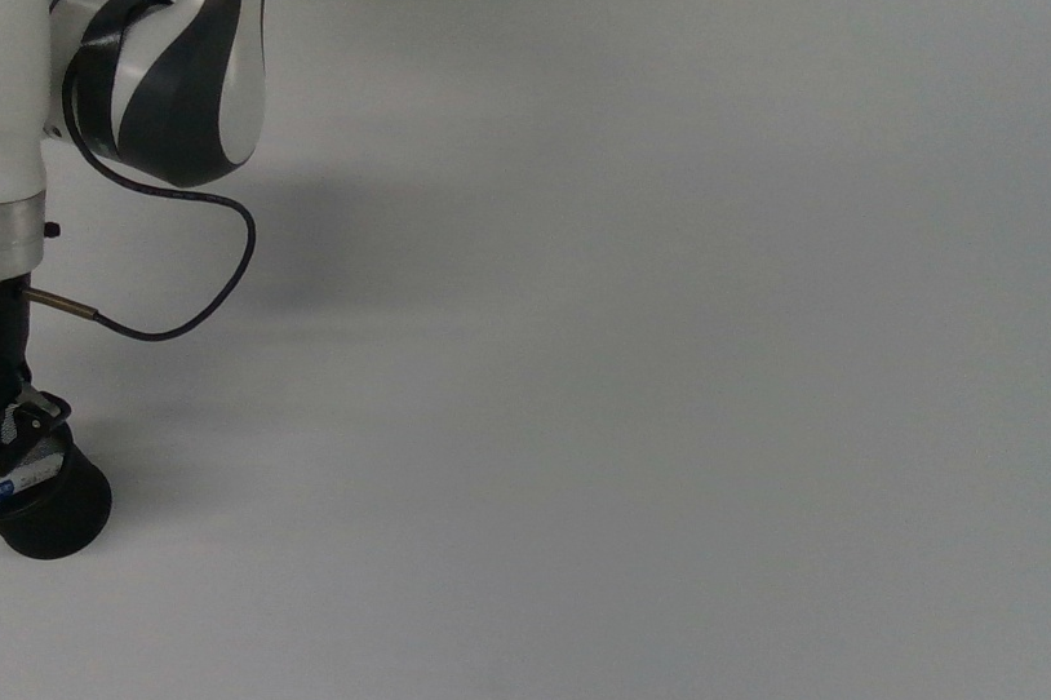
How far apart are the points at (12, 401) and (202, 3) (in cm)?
26.2
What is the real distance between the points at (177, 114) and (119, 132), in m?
0.04
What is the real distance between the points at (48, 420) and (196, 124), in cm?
20.2
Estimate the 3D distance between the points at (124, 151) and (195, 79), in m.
0.07
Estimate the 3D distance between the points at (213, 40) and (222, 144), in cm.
5.7
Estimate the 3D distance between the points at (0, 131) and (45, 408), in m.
0.18
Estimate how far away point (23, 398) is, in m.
0.70
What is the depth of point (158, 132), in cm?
65.3
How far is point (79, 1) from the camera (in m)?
0.65
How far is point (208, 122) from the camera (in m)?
0.66
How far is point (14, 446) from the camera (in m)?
0.71
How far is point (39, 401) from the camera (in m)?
0.70
